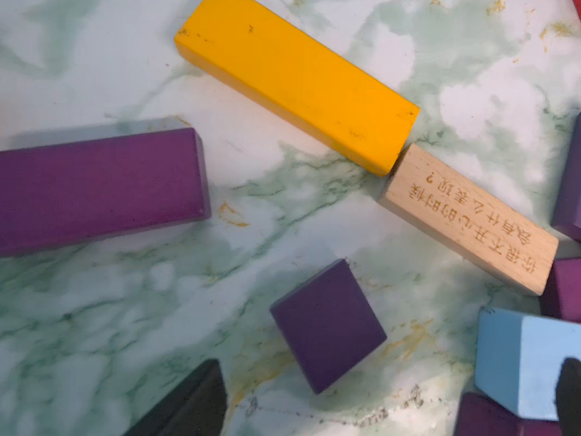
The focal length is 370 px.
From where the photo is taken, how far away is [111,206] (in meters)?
0.13

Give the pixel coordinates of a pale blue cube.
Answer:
[522, 361]

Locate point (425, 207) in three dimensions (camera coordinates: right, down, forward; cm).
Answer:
(5.3, -0.4, 13.6)

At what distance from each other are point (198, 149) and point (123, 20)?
0.203 feet

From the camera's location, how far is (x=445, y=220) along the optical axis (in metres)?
0.14

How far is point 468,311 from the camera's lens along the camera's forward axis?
146 millimetres

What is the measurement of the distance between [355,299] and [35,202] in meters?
0.10

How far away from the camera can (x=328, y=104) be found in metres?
0.14

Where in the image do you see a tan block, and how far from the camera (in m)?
(465, 217), 0.136 m

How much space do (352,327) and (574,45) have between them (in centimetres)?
18.2

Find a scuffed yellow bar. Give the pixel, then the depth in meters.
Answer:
[297,76], 0.139 meters

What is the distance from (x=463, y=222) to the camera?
0.445 feet

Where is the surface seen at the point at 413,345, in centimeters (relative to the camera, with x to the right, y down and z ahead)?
(5.0, 4.7, 14.5)

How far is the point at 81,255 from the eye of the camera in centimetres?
14.6

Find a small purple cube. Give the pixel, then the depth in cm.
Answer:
(326, 326), 13.1 cm

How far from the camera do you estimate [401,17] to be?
0.523 feet

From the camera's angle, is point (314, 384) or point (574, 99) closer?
point (314, 384)

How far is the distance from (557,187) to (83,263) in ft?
0.64

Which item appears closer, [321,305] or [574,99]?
[321,305]

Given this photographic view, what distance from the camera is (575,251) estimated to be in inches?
5.92

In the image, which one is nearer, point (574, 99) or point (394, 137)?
point (394, 137)
